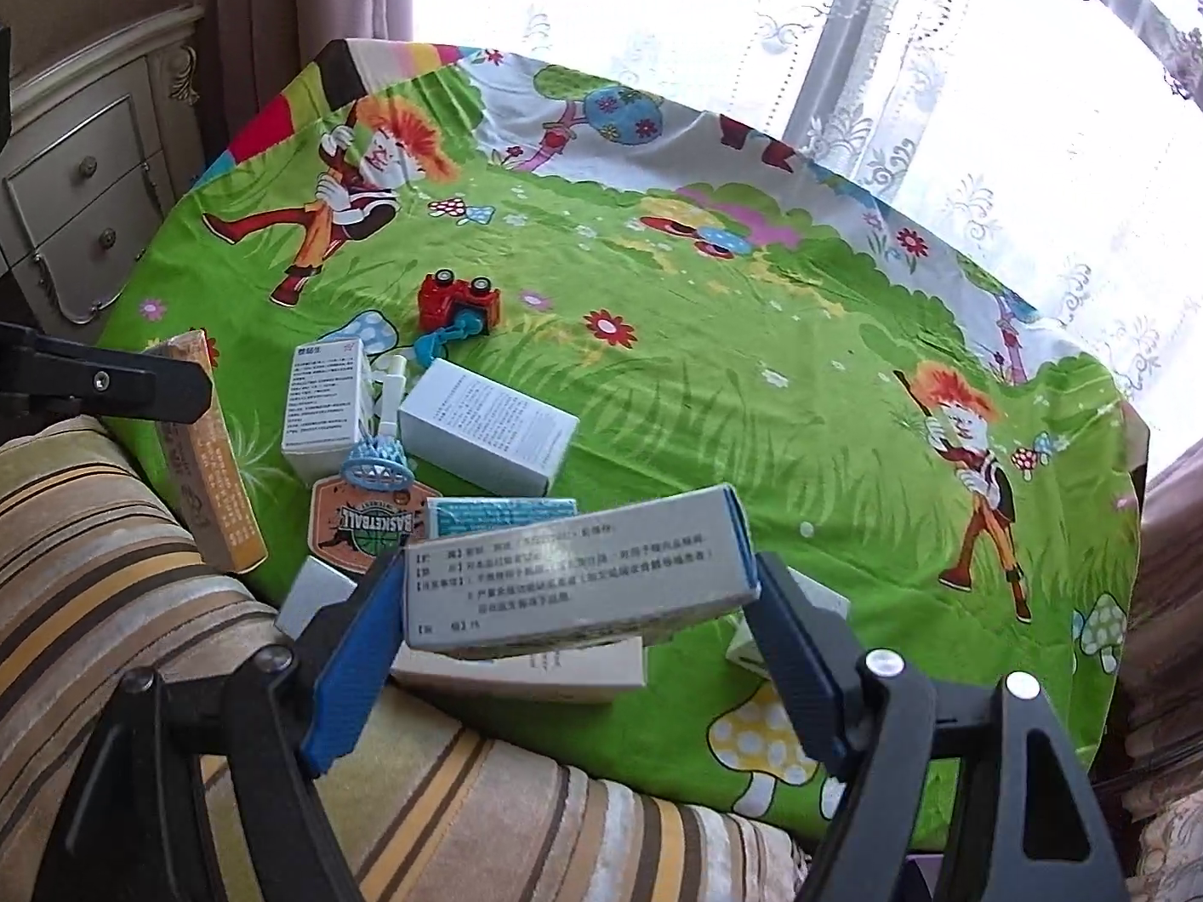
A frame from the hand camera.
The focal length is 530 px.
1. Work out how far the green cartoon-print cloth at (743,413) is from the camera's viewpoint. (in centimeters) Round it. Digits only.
34
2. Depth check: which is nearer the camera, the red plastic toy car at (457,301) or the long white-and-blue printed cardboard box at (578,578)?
long white-and-blue printed cardboard box
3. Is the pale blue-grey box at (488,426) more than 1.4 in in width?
yes
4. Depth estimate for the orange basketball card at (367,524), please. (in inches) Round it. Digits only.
9
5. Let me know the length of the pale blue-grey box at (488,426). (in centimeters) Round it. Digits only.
8
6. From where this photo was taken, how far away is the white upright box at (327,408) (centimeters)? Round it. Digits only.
23
